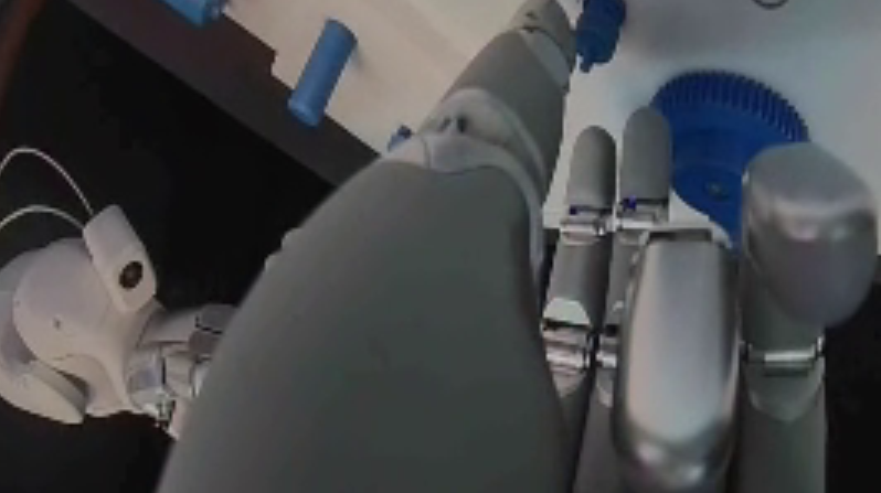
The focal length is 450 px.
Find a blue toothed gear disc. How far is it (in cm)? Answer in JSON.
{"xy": [736, 140], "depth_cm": 13.0}
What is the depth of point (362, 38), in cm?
19.2
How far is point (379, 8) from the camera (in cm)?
17.0
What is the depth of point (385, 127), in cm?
27.6
